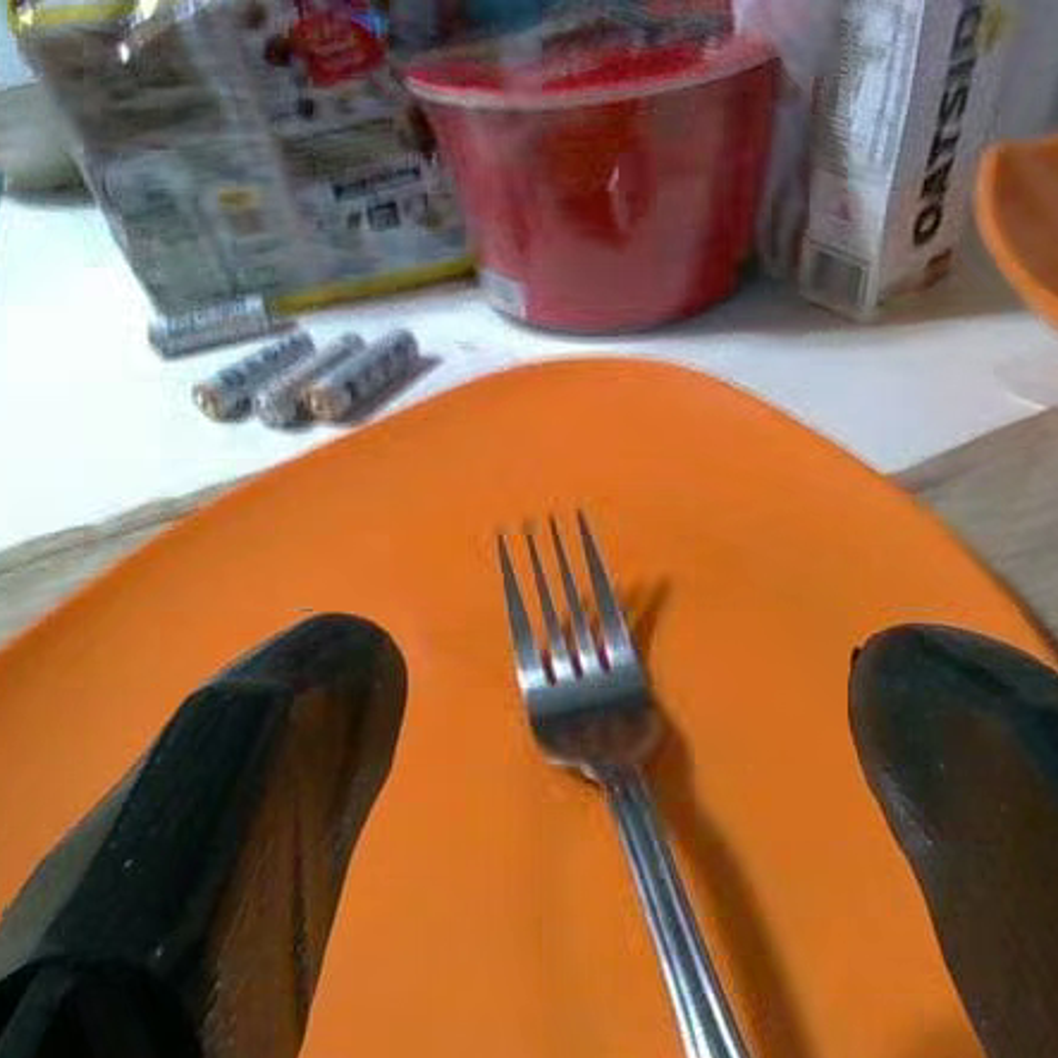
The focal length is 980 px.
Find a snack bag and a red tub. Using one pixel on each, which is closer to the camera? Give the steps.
Snack bag: at (256, 144), depth ≈ 33.1 cm
Red tub: at (600, 168), depth ≈ 28.8 cm
Comparison: 28.8 < 33.1
Closer: red tub
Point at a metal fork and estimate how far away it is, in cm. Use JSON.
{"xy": [600, 717], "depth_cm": 18.5}
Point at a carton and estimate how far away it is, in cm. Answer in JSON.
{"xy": [899, 144], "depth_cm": 27.2}
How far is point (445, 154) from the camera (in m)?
0.318
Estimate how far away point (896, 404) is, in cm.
27.6
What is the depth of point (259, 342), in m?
0.365
